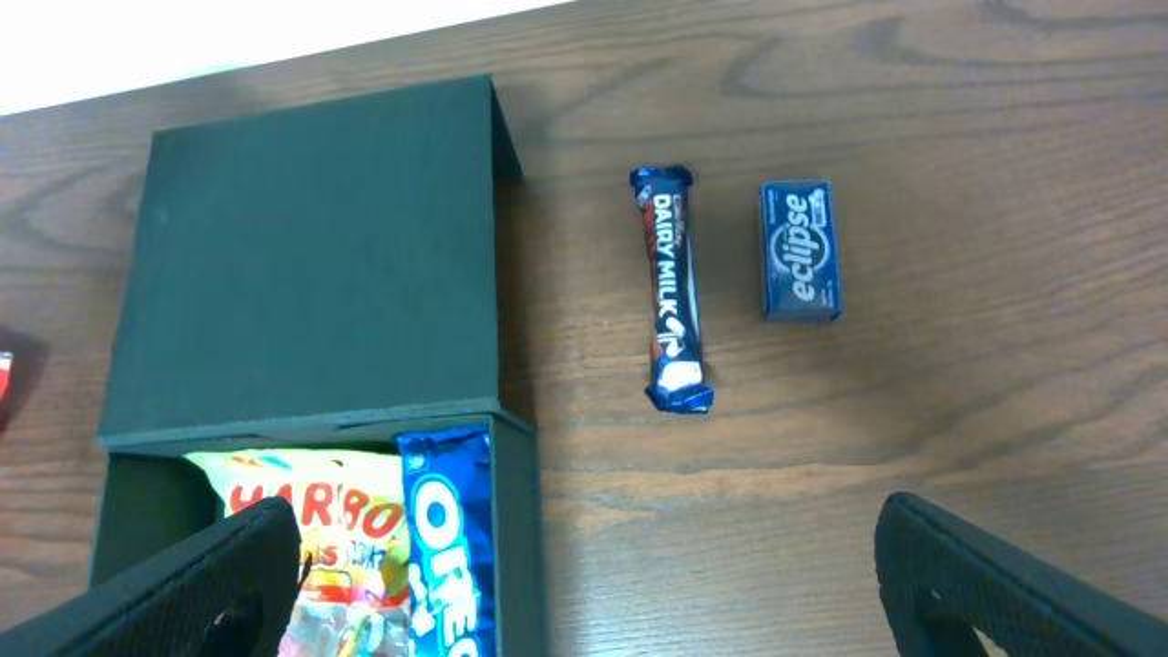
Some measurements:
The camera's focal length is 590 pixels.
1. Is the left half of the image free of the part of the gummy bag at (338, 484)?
no
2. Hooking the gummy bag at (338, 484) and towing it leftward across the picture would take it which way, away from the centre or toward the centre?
away from the centre
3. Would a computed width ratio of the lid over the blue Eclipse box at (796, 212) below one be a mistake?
yes
